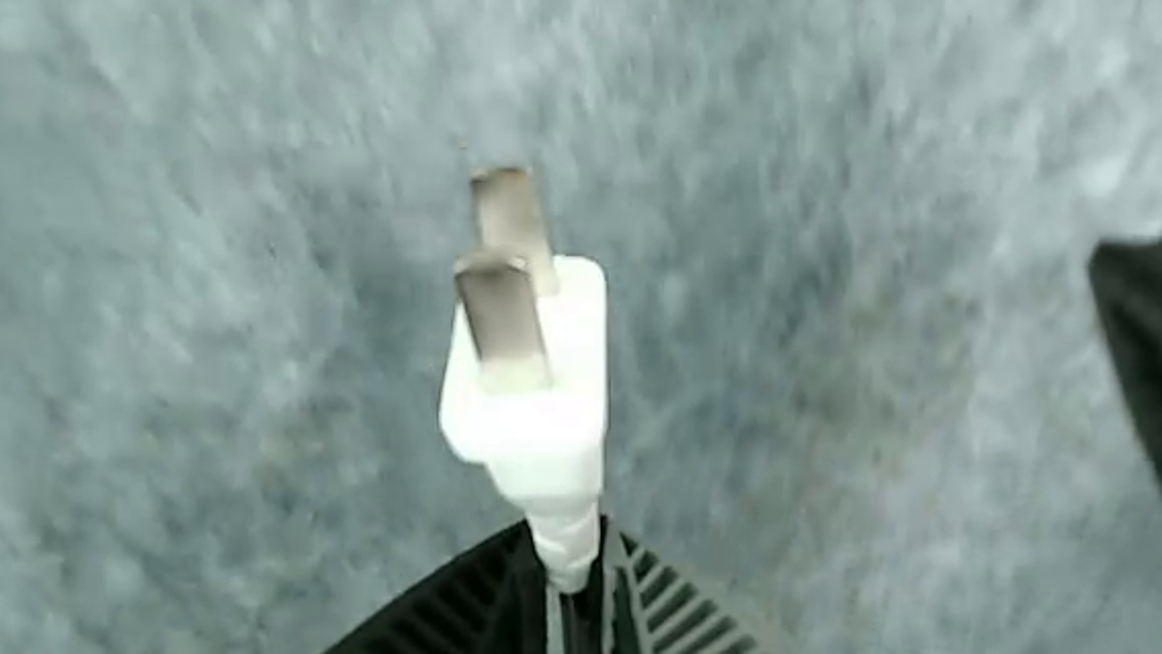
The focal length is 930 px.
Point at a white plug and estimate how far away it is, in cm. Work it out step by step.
Position in the image: (523, 402)
Opposite edges: (445, 380), (605, 380)
Size in pixels = 605 - 445 = 160 px
True size ≈ 1.5 cm
Depth = focal length × true size / size in pixels = 930 × 1.5 / 160 = 8.7 cm
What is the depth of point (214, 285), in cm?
12.8
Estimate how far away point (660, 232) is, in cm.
12.5
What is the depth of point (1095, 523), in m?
0.15
